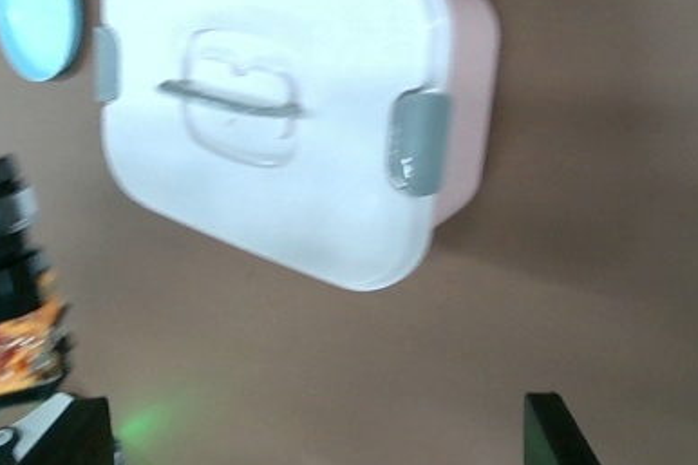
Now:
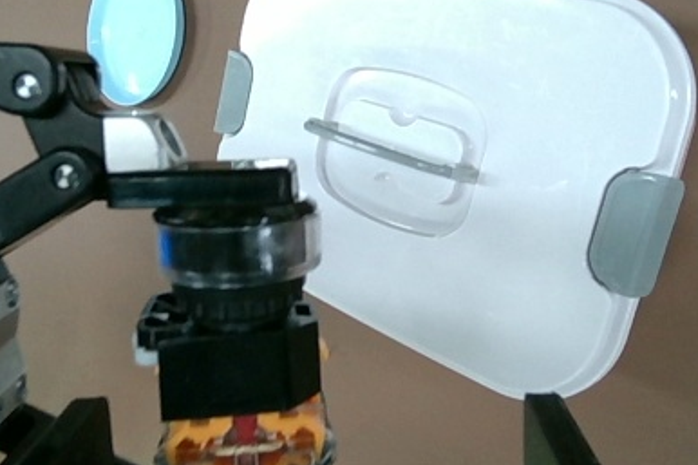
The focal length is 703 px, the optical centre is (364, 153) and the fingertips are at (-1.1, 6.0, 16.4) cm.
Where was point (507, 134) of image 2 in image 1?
[317, 74]
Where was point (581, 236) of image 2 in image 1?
[380, 152]
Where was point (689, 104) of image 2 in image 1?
[450, 30]
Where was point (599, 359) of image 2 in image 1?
[410, 250]
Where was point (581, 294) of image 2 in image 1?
[389, 199]
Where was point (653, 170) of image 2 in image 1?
[426, 90]
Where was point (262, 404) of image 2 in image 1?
out of view
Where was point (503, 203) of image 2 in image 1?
[324, 132]
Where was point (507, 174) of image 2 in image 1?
[322, 107]
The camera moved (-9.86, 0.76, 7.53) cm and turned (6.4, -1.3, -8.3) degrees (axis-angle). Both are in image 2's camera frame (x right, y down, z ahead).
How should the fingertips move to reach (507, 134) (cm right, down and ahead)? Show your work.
Match in image 1: (317, 74)
Lens distortion: small
Corrected for the turn = (317, 74) rotated by (-6.4, 1.3, 8.3) degrees = (339, 148)
Disparity in x = 339 - 507 = -168 px
Pixels from centre = 339 - 364 = -25 px
Depth = (focal length × move right - pixels from centre × move ahead) / disparity = (703 × (-9.86) - (-25) × 7.53) / (-168) = (-6931.58 - (-188.25)) / (-168) = -6743.33 / (-168) = 40.1 cm
Right of the camera = (x - centre x) × depth / focal length = (507 - 364) × 40.1 / 703 = 8.2 cm
Down from the camera = (y - centre y) × depth / focal length = (134 - 153) × 40.1 / 703 = -1.1 cm
Offset = (right, down, depth) - fingertips = (8.2, -1.1, 40.1) - (-1.1, 6.0, 16.4) = (9.3, -7.1, 23.7) cm
If I closed now, would that point be between the fingertips? no
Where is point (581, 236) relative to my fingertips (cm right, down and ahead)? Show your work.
Match in image 1: (380, 152)
Lens distortion: small
Corrected for the turn = (380, 152) rotated by (-6.4, 1.3, 8.3) degrees = (390, 234)
Disparity in x = 390 - 581 = -191 px
Pixels from centre = 390 - 364 = 26 px
Depth = (focal length × move right - pixels from centre × move ahead) / disparity = (703 × (-9.86) - 26 × 7.53) / (-191) = (-6931.58 - 195.78) / (-191) = -7127.36 / (-191) = 37.3 cm
Right of the camera = (x - centre x) × depth / focal length = (581 - 364) × 37.3 / 703 = 11.5 cm
Down from the camera = (y - centre y) × depth / focal length = (236 - 153) × 37.3 / 703 = 4.4 cm
Offset = (right, down, depth) - fingertips = (11.5, 4.4, 37.3) - (-1.1, 6.0, 16.4) = (12.6, -1.6, 20.9) cm
If I closed now, would that point be between the fingertips? no
